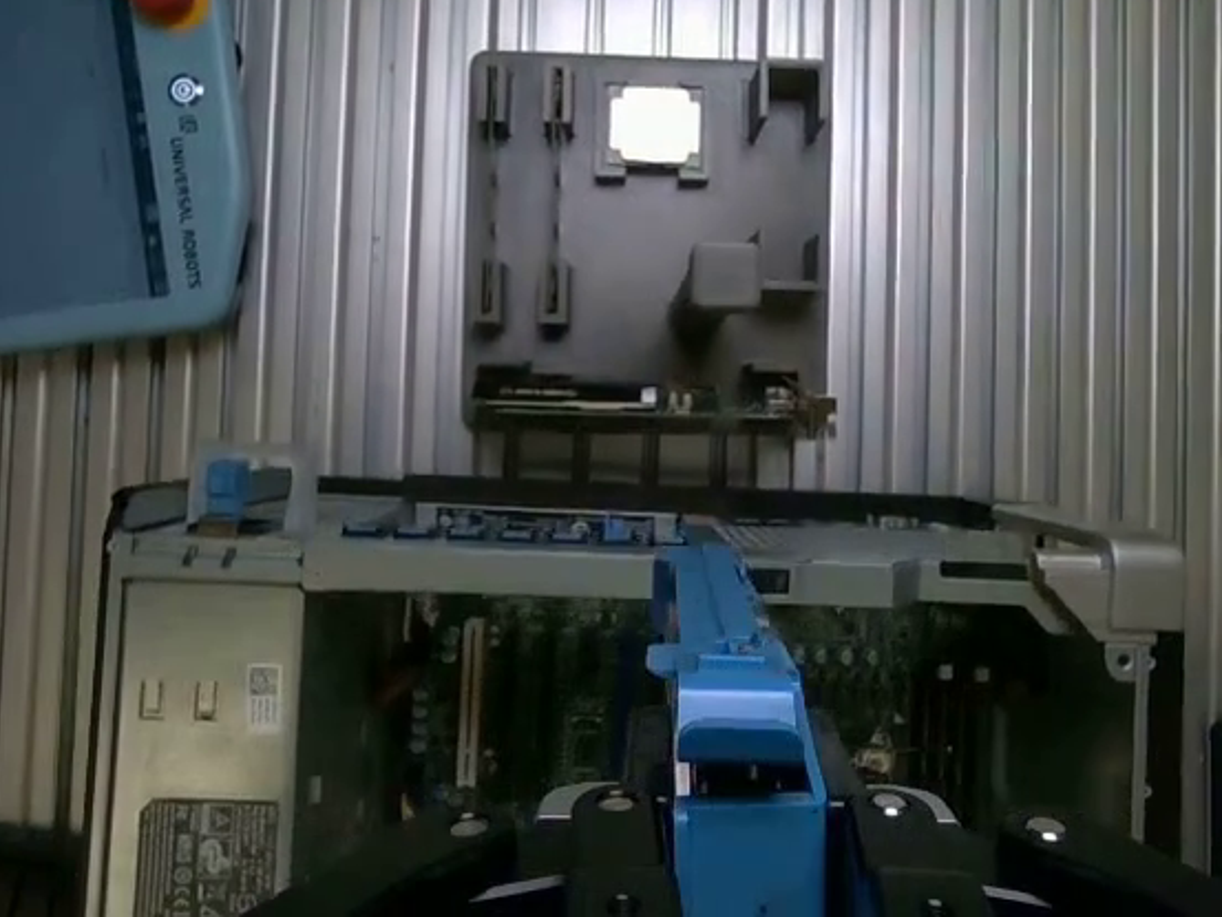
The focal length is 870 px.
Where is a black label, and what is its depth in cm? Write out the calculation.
Location: (204, 849)
Edge pixels: (138, 858), (275, 858)
Apparent size = 275 - 138 = 137 px
Physical size ≈ 5.0 cm
Depth = focal length × physical size / apparent size = 870 × 5.0 / 137 = 31.8 cm
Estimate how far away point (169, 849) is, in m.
0.321
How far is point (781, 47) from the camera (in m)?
0.509
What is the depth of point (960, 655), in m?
0.481
